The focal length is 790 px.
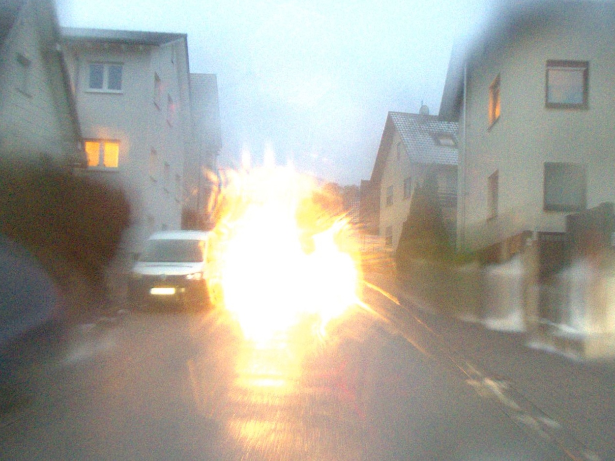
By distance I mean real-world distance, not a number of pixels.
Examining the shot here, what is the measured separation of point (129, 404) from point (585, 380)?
15.9 feet

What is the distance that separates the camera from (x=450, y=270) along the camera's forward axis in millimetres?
24726

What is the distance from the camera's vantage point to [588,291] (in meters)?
14.0

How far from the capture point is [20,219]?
16.8 meters

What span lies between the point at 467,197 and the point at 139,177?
12.6 metres

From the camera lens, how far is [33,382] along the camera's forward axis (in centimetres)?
776

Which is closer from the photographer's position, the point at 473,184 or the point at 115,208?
the point at 115,208

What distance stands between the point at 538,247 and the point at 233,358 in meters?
13.1

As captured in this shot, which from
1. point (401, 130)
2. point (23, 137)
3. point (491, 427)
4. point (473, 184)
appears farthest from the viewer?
point (401, 130)

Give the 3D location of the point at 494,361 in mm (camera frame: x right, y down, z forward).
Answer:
(2426, 1621, 10167)

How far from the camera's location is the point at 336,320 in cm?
1564

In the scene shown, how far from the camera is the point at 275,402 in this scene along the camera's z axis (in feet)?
25.4

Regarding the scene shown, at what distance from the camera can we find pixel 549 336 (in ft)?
40.9

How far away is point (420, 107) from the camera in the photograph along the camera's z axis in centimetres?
5723

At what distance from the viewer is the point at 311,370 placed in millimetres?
9827

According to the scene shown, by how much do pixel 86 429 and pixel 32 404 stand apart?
1.21m

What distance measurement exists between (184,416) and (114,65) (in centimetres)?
2634

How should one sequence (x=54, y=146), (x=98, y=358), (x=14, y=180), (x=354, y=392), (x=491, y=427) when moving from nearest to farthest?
(x=491, y=427)
(x=354, y=392)
(x=98, y=358)
(x=14, y=180)
(x=54, y=146)

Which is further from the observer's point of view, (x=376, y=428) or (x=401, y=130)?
(x=401, y=130)

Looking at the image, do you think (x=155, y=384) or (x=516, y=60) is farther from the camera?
(x=516, y=60)

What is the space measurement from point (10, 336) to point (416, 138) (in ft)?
154

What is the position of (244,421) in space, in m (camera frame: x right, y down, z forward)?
(-0.57, 1.64, 7.15)

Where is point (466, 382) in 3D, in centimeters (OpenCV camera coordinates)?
(177, 161, 877)
